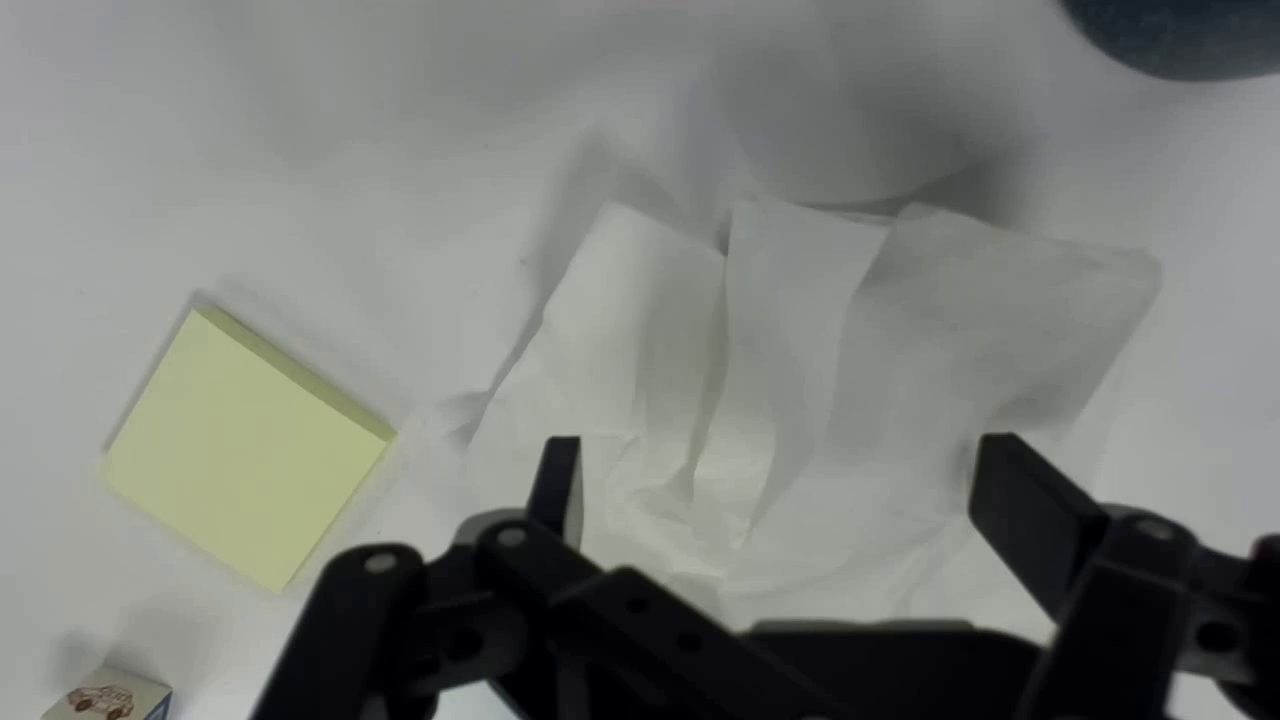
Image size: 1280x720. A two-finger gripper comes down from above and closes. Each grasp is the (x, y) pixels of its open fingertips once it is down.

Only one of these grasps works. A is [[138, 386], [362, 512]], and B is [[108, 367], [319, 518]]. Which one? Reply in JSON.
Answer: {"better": "A", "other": "finger_hits_object"}

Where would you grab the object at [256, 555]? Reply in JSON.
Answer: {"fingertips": [[141, 379], [355, 521]]}

